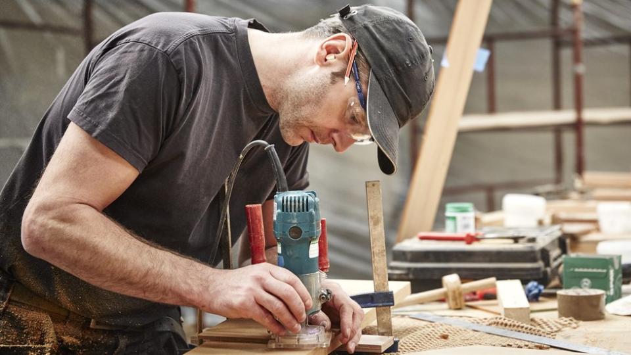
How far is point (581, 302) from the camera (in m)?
1.976
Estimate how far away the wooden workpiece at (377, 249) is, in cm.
169.8
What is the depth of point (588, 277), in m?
2.184
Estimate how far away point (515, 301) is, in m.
1.991
